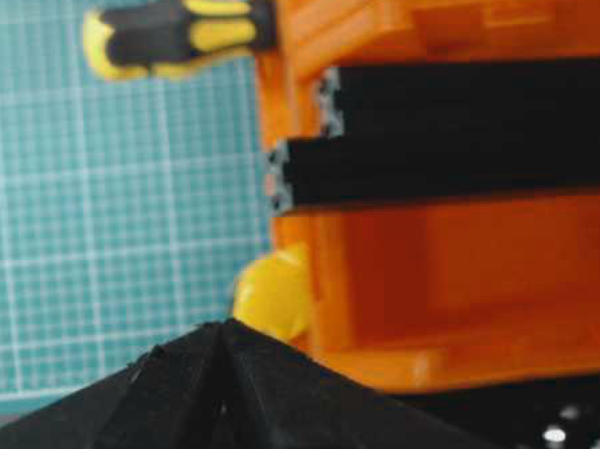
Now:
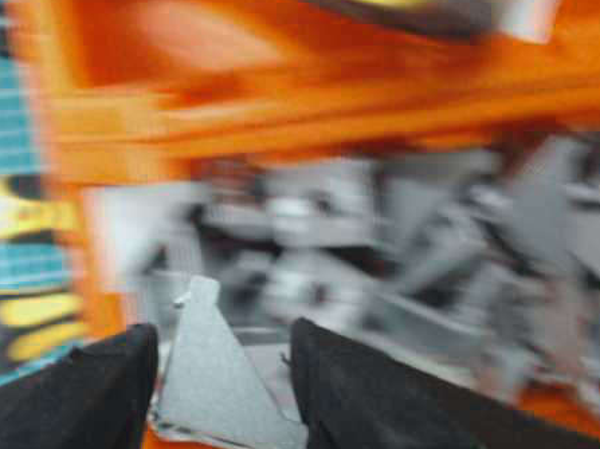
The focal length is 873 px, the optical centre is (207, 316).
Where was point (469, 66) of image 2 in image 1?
out of view
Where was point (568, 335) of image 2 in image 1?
out of view
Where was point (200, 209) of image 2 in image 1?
out of view
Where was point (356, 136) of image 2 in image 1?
out of view
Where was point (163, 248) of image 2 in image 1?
out of view
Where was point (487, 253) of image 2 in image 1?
out of view
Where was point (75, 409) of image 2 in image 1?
on the gripper
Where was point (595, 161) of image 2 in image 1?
out of view
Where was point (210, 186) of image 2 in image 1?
out of view
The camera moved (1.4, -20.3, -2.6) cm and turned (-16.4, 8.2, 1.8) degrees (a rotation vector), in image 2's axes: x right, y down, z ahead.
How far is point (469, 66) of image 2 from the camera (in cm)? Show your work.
In image 1: out of view, so can't triangulate
Estimated depth ≈ 19.1 cm
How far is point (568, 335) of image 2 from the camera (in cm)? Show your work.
In image 1: out of view, so can't triangulate
Estimated depth ≈ 24.8 cm
